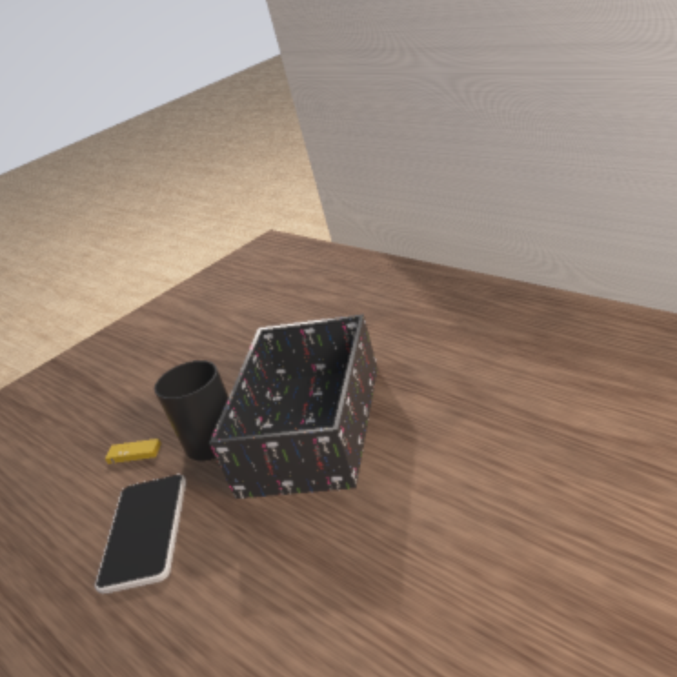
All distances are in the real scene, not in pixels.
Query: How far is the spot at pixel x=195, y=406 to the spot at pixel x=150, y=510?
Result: 11.9 cm
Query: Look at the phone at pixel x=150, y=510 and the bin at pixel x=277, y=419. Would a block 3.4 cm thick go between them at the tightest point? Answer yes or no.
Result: Yes
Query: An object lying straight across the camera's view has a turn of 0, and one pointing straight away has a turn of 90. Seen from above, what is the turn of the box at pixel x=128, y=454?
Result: 6 degrees
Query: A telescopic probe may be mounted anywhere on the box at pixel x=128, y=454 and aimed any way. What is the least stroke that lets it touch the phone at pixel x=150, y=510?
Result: 4.9 cm
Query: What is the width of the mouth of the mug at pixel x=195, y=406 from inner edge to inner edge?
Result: 6.8 cm
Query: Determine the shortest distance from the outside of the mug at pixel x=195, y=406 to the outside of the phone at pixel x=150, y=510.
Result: 3.0 cm
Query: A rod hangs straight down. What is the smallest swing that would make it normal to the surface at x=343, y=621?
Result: 0 degrees
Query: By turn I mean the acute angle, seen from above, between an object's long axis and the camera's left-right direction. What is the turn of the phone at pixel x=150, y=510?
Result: 87 degrees
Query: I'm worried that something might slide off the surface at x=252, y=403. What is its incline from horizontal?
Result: 90 degrees
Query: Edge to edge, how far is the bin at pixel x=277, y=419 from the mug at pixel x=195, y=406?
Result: 1.9 cm
